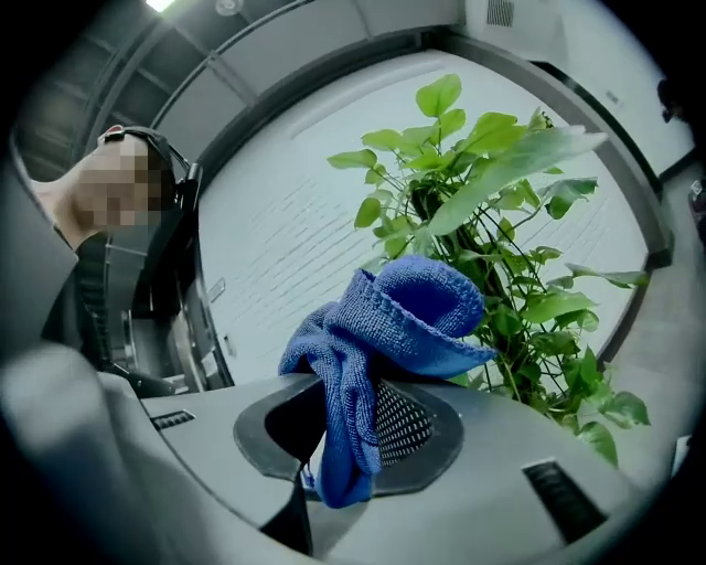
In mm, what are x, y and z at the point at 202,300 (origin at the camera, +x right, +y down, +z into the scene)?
(-1416, 169, 1269)

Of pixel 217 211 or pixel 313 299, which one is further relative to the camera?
pixel 217 211

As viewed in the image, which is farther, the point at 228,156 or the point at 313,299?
the point at 228,156

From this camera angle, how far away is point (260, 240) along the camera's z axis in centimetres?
110.0

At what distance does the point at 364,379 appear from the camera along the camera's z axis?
81mm

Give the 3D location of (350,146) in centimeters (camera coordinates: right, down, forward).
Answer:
(-1.5, -93.6, 96.2)

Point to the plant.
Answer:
(496, 221)

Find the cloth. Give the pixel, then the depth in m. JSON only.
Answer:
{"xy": [386, 331], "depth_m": 0.078}

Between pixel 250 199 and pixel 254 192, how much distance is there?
64 mm

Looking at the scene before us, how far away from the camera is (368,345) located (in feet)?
0.280

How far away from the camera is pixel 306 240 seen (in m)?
0.974

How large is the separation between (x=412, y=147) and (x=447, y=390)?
1.985 feet

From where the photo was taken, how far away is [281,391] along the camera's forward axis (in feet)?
0.218

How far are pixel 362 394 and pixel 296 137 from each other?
1.777 m

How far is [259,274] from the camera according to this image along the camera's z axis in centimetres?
106.9

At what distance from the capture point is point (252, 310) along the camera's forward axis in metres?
1.063

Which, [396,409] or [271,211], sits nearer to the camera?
[396,409]

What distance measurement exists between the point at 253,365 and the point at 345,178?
1.412 m

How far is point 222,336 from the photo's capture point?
3.788ft
